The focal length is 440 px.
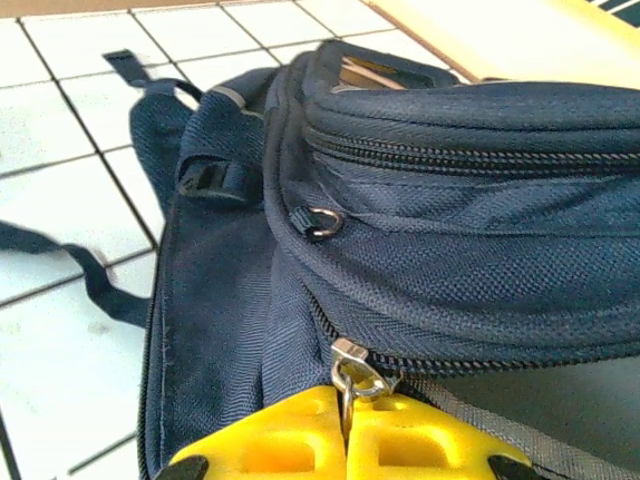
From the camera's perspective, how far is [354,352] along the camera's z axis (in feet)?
0.293

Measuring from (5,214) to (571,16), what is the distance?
51.5cm

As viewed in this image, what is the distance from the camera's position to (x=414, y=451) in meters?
0.070

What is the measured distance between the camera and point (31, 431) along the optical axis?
0.201 meters

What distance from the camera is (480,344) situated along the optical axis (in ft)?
0.286

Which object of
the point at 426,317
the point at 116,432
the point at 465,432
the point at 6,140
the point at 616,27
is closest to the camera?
the point at 465,432

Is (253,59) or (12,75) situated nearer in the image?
(12,75)

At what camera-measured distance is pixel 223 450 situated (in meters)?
0.065

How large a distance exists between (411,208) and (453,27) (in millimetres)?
510

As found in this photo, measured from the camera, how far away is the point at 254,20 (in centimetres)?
50.4

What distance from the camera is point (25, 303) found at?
240 millimetres

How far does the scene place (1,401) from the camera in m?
0.207

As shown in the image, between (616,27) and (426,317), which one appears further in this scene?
(616,27)

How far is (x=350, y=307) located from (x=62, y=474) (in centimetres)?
17.5

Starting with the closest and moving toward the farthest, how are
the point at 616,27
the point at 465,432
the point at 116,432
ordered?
1. the point at 465,432
2. the point at 116,432
3. the point at 616,27

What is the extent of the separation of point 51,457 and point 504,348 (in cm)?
20.5

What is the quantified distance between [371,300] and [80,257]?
0.227m

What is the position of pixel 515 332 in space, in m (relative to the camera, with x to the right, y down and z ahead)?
(0.038, 0.018, 0.084)

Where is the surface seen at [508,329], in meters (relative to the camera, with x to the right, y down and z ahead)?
(0.037, 0.017, 0.085)

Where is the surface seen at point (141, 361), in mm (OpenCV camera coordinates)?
(-93, 63, 230)

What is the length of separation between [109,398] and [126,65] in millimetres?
306

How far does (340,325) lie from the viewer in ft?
0.317

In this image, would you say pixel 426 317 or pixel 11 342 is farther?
pixel 11 342
